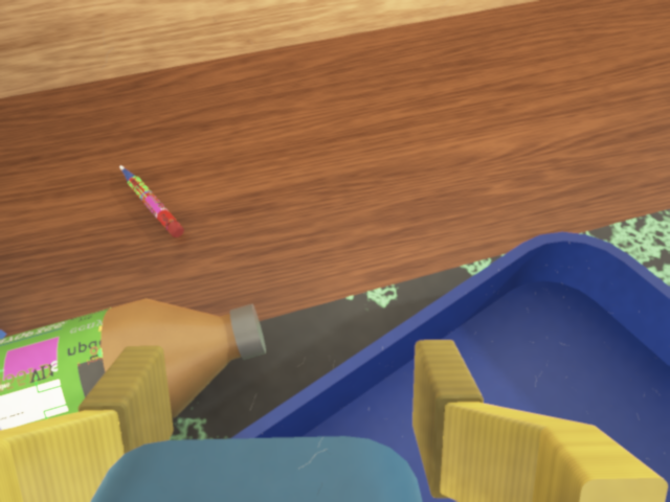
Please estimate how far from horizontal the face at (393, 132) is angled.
0 degrees

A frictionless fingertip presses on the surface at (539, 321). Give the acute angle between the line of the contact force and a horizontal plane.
90 degrees

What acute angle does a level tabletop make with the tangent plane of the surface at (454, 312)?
90 degrees

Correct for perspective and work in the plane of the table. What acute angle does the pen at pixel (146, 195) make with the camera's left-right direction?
49 degrees

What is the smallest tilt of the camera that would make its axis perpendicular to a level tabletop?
34 degrees

